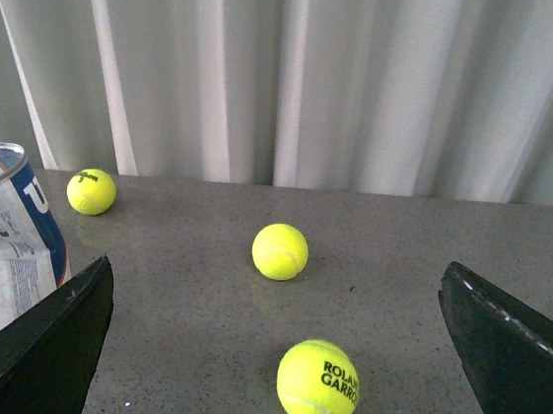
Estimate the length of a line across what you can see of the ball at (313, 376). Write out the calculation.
Real size ≈ 6.6 cm
Edge pixels: (276, 376), (358, 376)
Apparent size = 358 - 276 = 82 px
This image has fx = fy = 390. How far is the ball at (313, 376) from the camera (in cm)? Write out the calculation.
Distance = focal length * real size / apparent size = 390 * 6.6 / 82 = 31.4 cm
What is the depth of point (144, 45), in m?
0.58
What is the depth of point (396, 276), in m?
0.49
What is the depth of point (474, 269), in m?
0.50
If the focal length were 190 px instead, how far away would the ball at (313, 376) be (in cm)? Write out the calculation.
Distance = focal length * real size / apparent size = 190 * 6.6 / 82 = 15.3 cm
